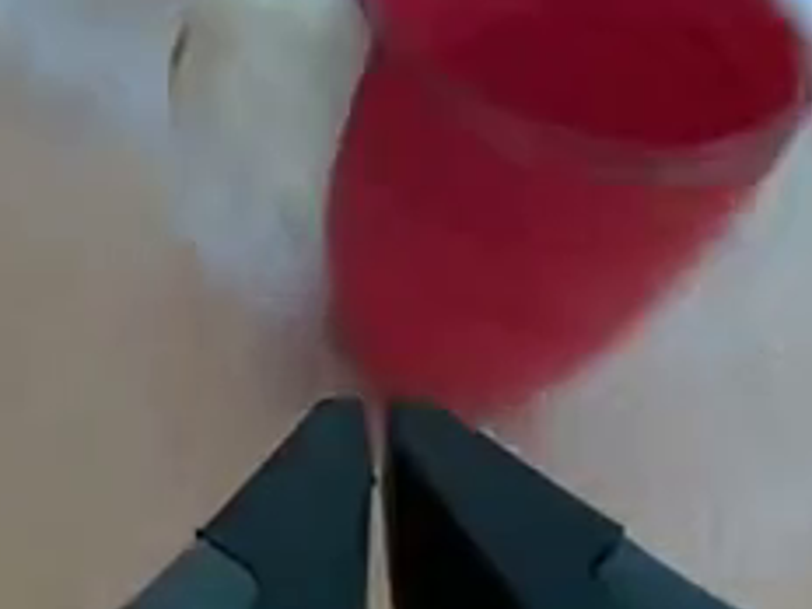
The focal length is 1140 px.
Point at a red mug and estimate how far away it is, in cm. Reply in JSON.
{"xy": [582, 99], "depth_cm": 24.9}
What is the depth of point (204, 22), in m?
0.35
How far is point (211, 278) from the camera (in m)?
0.29
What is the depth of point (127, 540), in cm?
24.4
